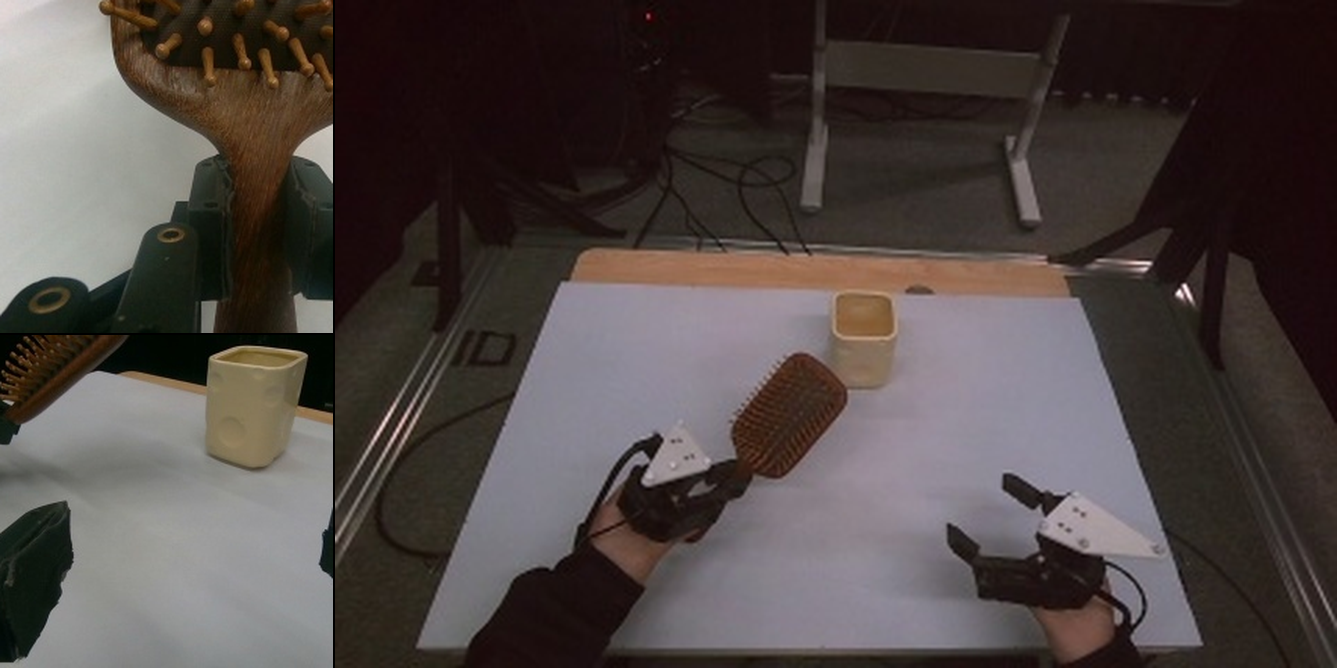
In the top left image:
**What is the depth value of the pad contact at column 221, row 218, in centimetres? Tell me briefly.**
Looking through the camera, the pad contact at column 221, row 218 is about 7.1 centimetres away.

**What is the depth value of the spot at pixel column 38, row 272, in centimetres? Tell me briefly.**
Looking through the camera, the spot at pixel column 38, row 272 is about 17.2 centimetres away.

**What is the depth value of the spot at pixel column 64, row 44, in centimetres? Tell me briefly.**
Looking through the camera, the spot at pixel column 64, row 44 is about 29.1 centimetres away.

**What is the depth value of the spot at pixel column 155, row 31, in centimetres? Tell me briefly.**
Looking through the camera, the spot at pixel column 155, row 31 is about 8.8 centimetres away.

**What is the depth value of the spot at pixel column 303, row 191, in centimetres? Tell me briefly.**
Looking through the camera, the spot at pixel column 303, row 191 is about 7.6 centimetres away.

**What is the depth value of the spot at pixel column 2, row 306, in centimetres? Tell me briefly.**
Looking through the camera, the spot at pixel column 2, row 306 is about 16.5 centimetres away.

